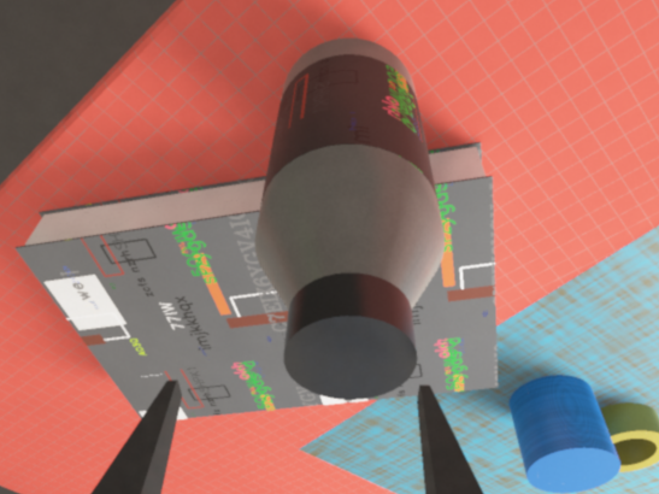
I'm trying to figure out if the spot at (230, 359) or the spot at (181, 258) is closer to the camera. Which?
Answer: spot at (181, 258)
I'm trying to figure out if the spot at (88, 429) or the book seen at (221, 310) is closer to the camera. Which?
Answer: book seen at (221, 310)
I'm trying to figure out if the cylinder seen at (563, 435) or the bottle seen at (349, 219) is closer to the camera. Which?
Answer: bottle
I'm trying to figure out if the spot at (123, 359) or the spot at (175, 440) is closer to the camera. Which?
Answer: spot at (123, 359)
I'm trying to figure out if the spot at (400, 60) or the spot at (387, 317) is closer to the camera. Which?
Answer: spot at (387, 317)
